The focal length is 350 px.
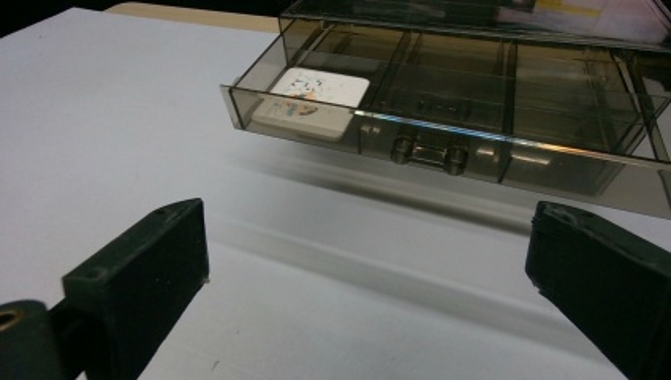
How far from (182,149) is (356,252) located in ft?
0.600

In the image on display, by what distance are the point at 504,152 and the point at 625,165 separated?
0.151 feet

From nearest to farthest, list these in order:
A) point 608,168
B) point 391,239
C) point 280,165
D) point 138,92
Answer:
1. point 608,168
2. point 391,239
3. point 280,165
4. point 138,92

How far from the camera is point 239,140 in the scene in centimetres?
30.6

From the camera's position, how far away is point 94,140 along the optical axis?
1.031 ft

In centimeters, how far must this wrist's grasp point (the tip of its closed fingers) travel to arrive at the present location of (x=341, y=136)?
7.8

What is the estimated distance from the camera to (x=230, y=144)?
0.302 meters

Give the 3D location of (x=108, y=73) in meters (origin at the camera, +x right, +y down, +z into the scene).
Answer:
(-0.266, -0.136, 0.401)

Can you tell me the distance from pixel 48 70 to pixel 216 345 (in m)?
0.426

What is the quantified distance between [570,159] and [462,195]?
0.107m

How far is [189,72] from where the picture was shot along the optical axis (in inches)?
15.56

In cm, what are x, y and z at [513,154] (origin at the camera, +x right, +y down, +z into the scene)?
(8.0, -1.6, 15.4)

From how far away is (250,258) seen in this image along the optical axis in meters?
0.222

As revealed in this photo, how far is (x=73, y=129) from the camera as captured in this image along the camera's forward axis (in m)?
0.327

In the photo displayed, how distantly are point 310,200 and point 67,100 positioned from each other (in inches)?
12.04

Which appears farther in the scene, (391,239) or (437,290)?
(391,239)

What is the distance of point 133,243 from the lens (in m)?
0.067

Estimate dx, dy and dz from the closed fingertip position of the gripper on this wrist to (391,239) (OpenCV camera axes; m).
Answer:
(0.029, 0.027, 0.116)

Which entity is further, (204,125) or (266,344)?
(204,125)

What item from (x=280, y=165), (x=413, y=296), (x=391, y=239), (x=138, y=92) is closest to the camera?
(x=413, y=296)

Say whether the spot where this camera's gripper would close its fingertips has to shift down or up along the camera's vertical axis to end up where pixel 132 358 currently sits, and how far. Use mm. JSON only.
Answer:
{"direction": "down", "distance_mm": 25}

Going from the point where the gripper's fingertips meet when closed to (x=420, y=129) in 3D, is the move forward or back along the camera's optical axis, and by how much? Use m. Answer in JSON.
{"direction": "forward", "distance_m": 0.048}

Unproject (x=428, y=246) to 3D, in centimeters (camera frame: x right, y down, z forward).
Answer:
(6.1, 3.7, 22.4)

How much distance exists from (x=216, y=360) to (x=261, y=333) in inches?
1.04

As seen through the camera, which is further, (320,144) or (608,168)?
(320,144)

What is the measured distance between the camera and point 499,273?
0.209m

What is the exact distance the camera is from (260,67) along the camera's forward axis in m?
0.205
